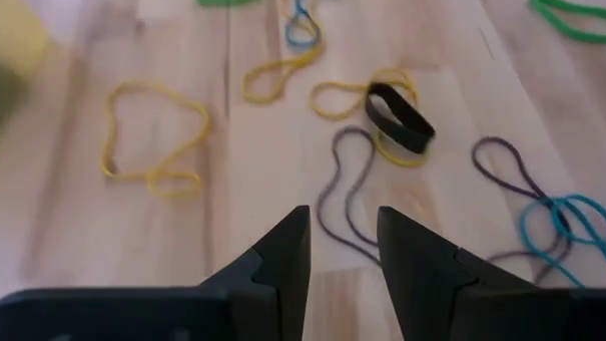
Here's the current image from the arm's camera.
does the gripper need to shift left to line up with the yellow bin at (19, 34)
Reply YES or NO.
YES

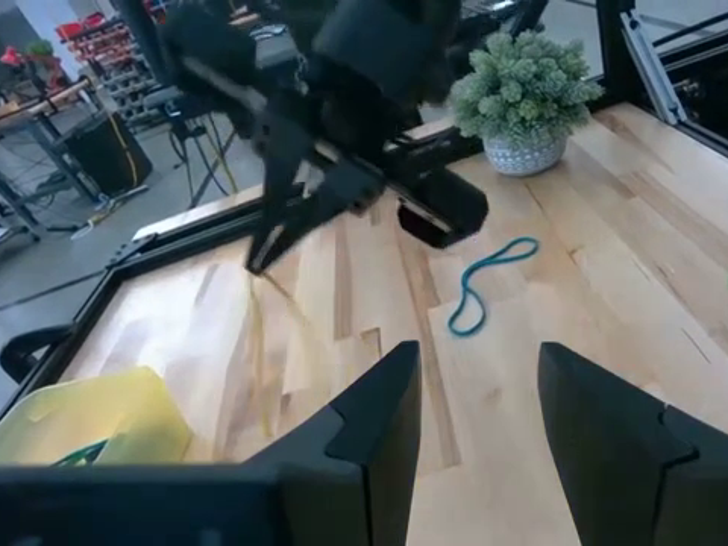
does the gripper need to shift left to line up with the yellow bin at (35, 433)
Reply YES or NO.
YES

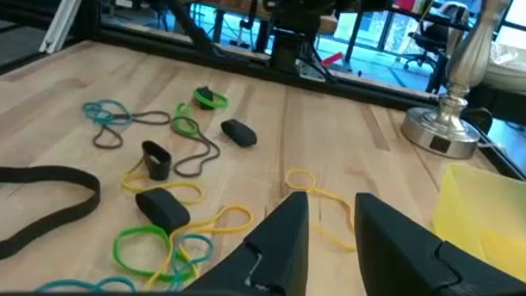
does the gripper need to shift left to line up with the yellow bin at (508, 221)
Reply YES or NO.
NO

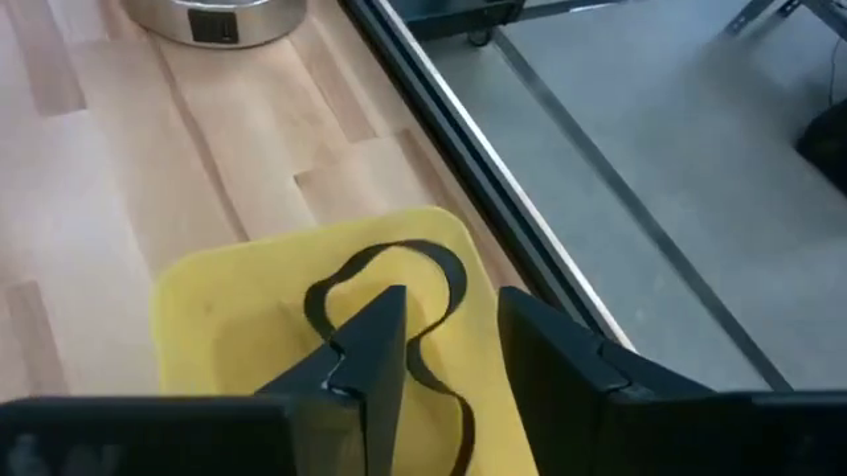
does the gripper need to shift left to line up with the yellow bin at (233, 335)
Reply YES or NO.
YES

